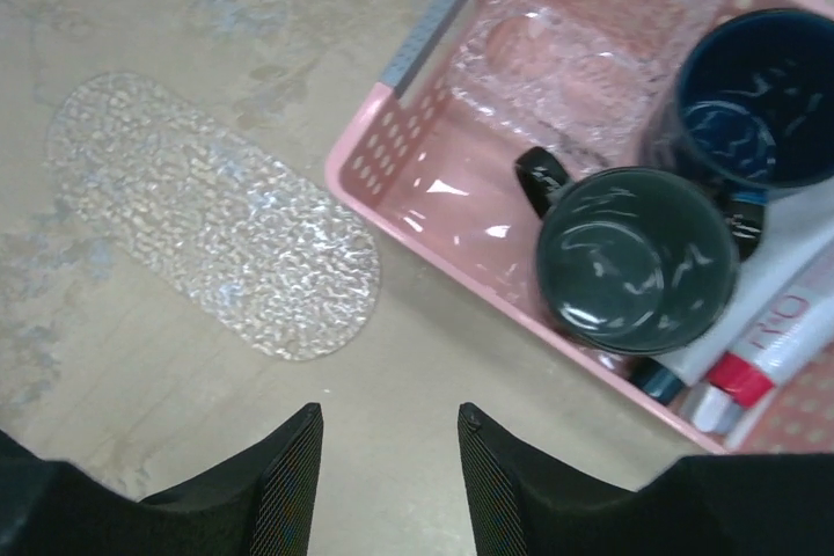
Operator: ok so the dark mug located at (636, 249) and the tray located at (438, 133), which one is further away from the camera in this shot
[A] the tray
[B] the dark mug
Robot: A
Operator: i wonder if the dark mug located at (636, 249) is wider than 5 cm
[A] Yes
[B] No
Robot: A
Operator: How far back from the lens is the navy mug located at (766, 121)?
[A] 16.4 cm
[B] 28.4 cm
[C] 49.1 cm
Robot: B
